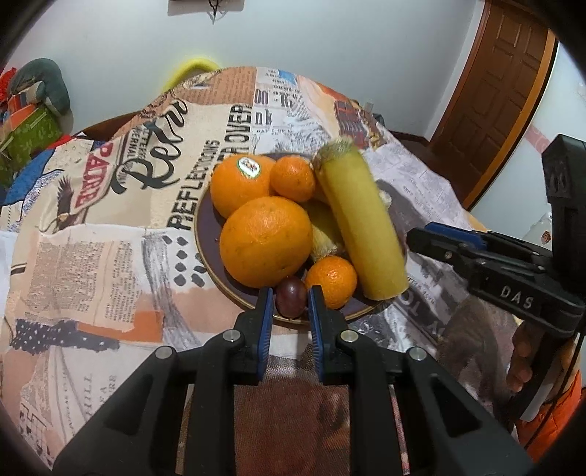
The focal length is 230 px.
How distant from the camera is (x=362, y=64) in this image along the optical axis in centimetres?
118.5

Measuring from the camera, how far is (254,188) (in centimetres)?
15.1

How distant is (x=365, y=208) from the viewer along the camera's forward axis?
0.434 ft

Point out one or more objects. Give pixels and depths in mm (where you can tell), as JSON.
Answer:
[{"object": "wooden door", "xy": [494, 92]}, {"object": "dark plate", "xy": [205, 238], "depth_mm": 165}, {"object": "long yellow-green fruit", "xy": [361, 227], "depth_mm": 134}, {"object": "dark purple fruit", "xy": [290, 301], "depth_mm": 135}]

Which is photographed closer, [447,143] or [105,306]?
[105,306]

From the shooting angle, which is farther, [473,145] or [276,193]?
[473,145]

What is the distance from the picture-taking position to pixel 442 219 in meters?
0.270

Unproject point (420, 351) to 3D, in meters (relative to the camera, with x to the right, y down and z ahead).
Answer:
(0.046, 0.042, 0.064)

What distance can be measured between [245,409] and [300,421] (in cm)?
3.5

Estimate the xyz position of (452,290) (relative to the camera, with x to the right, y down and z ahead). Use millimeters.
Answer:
(162, 55, 184)

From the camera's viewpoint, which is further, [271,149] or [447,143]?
[447,143]

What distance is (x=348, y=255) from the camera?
6.05 inches

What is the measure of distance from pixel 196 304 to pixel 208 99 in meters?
0.415

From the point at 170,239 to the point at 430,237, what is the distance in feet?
0.649

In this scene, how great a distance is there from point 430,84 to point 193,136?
2.120 meters

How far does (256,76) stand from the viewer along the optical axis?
0.434 metres

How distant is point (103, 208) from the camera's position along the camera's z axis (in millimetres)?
166

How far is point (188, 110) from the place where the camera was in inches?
13.55
